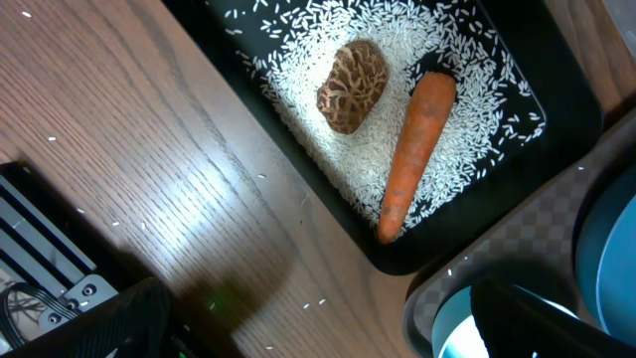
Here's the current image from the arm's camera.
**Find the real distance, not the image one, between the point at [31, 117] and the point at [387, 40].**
About 11.0in.

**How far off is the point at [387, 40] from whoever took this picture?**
About 9.4in.

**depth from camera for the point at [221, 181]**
About 10.3in.

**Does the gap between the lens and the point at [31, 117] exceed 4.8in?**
Yes.

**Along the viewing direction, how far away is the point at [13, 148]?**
About 10.0in.

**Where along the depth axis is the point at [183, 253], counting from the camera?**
About 10.9in.

